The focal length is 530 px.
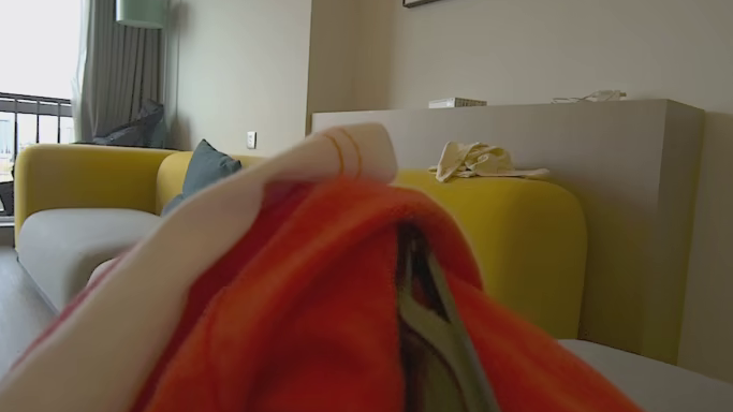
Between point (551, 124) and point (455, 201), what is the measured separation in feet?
0.968

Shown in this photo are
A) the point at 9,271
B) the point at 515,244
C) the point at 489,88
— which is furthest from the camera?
the point at 9,271

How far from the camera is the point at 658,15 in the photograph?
4.141 ft

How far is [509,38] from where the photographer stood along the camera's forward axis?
161.0 centimetres

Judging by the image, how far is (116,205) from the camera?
8.110 ft

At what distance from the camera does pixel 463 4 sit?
1.745m

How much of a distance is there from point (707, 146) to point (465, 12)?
886 millimetres

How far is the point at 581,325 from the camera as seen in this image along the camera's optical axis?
117.7 cm

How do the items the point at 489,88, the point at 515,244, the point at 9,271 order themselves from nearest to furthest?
the point at 515,244, the point at 489,88, the point at 9,271

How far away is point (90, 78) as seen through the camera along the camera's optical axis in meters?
3.013

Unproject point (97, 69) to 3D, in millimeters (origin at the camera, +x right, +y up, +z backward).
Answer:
(-1548, 787, -3030)

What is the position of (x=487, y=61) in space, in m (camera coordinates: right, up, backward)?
(0.396, 0.467, -1.672)

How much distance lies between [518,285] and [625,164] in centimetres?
33.7

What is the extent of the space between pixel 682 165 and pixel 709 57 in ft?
1.031

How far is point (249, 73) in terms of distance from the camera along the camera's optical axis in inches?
94.35

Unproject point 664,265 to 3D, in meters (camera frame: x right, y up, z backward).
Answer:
(0.624, -0.125, -1.094)

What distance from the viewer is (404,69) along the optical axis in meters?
1.978

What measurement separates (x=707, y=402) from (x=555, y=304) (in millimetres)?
377

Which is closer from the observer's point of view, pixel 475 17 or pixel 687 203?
pixel 687 203

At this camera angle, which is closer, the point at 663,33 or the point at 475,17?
the point at 663,33

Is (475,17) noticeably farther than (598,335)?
Yes

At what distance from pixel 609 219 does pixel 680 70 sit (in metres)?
0.450

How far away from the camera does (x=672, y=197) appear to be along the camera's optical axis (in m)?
1.076
